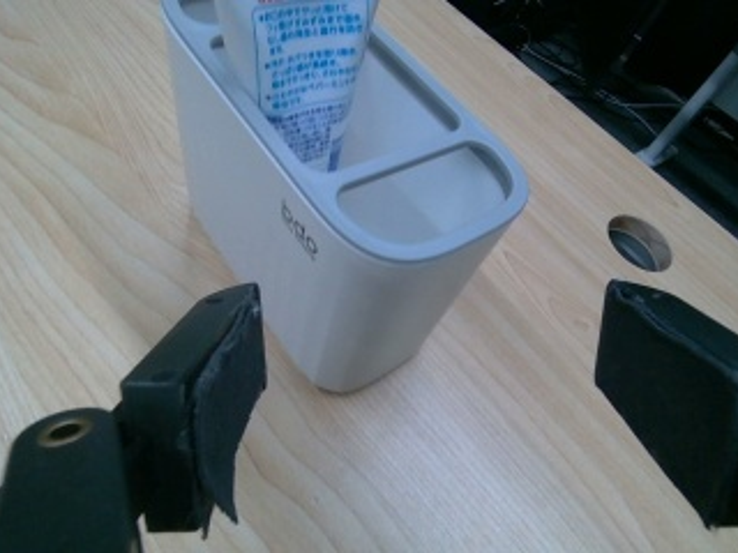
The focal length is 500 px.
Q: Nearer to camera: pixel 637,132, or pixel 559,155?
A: Pixel 559,155
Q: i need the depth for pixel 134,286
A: Roughly 0.242 meters
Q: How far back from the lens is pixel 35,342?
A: Roughly 0.218 meters
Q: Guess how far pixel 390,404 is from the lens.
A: Roughly 0.235 meters
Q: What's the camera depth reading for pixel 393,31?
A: Roughly 0.427 meters
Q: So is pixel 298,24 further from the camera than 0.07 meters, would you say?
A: Yes
